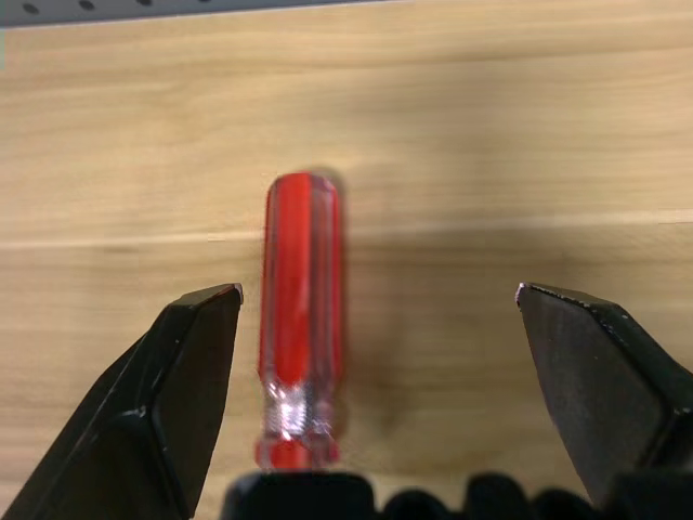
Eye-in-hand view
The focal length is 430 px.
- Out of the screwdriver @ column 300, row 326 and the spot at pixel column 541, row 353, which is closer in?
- the spot at pixel column 541, row 353
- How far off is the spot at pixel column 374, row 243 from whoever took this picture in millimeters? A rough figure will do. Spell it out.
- one hundred sixty-four millimetres
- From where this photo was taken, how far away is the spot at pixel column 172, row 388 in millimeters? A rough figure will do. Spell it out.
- sixty-five millimetres
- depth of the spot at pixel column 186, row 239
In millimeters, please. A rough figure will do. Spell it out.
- one hundred seventy-one millimetres
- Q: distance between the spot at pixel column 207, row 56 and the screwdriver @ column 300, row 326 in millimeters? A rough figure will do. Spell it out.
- one hundred forty-four millimetres
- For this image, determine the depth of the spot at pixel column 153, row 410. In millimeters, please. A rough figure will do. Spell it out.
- sixty-one millimetres
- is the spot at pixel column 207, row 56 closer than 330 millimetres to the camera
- yes
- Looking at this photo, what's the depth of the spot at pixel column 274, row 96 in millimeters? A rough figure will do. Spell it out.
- one hundred eighty-nine millimetres
